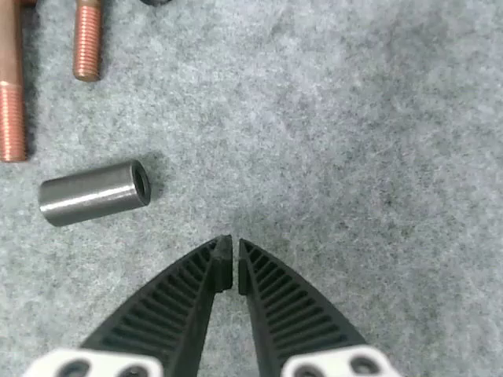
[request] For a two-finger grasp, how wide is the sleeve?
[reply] 1.7 centimetres
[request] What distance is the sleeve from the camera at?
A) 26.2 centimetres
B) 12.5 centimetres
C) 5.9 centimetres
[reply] B
